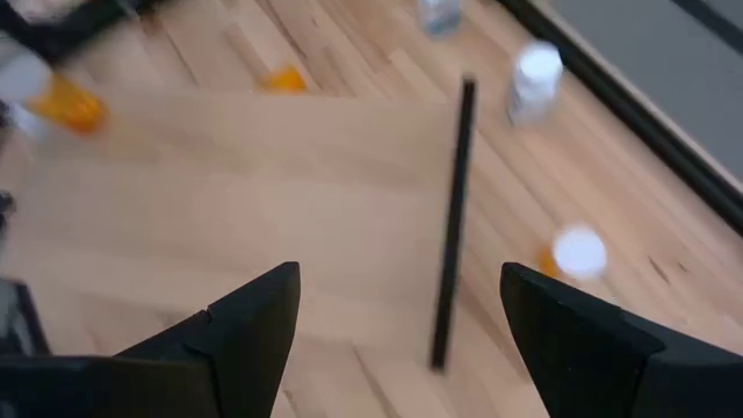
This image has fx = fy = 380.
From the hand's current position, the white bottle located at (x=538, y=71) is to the right.
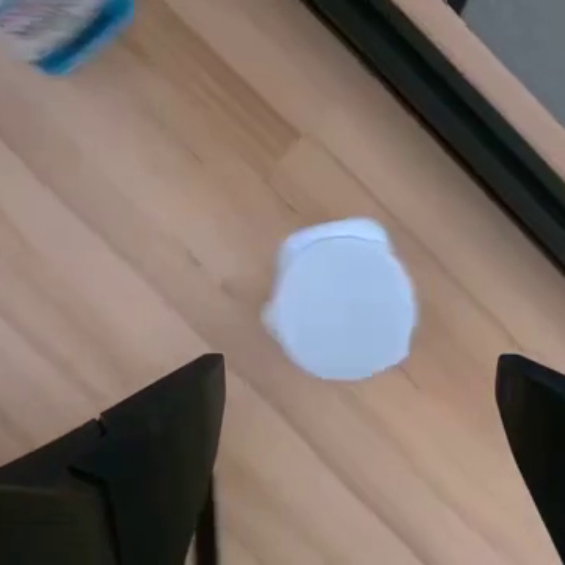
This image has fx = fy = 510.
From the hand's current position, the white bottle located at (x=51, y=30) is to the left.
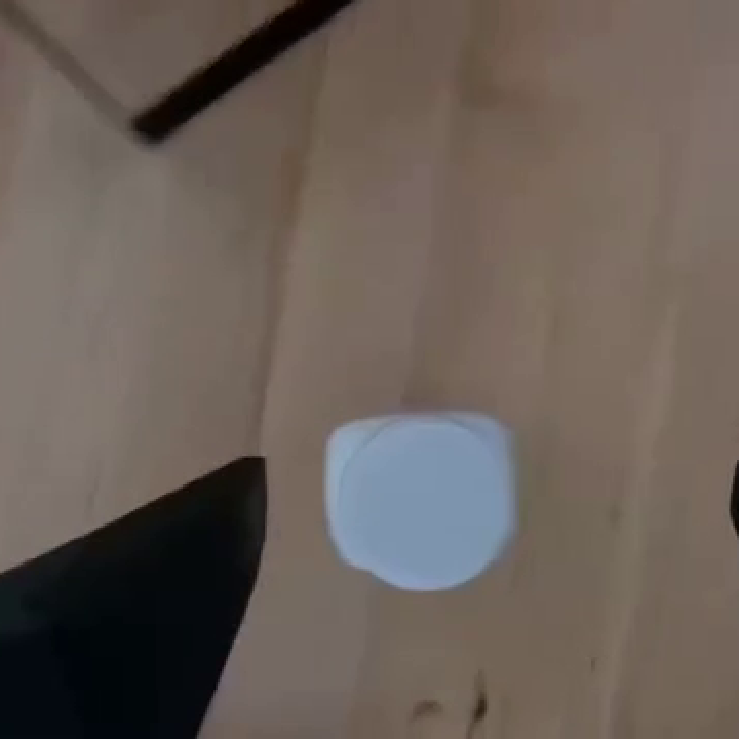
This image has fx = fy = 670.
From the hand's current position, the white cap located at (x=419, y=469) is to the left.
